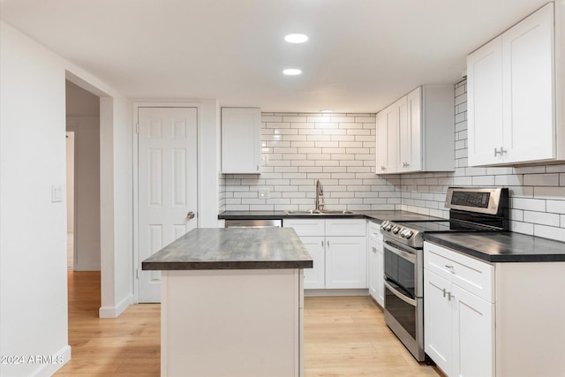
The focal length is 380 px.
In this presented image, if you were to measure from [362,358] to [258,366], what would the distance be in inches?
48.0

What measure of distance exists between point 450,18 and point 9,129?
2588 mm

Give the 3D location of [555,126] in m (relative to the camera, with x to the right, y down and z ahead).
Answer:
(1.38, -0.31, 1.90)

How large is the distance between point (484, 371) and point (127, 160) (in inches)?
143

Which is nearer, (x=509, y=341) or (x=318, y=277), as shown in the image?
(x=509, y=341)

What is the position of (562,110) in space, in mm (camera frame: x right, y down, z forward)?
(1409, -390, 1894)

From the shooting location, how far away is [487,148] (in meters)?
2.46

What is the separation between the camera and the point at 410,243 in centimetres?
274

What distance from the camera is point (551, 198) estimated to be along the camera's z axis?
7.64 ft

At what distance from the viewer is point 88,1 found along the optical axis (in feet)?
6.26

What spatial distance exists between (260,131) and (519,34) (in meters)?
2.98

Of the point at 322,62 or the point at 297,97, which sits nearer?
the point at 322,62

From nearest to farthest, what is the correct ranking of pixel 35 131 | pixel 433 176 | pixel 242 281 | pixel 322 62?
pixel 242 281
pixel 35 131
pixel 322 62
pixel 433 176

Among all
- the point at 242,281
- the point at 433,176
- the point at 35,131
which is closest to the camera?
the point at 242,281

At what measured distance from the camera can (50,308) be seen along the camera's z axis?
8.46 feet

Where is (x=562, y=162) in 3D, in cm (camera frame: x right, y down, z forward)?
(162, -15, 218)

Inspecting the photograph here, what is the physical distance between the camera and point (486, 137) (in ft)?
8.09

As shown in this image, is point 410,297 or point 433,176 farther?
point 433,176

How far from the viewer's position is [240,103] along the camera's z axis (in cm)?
429

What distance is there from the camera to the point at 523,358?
187 cm

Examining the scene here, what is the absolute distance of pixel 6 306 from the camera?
7.03 ft

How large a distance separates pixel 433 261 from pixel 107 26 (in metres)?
2.51

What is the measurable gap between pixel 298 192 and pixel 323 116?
1039mm
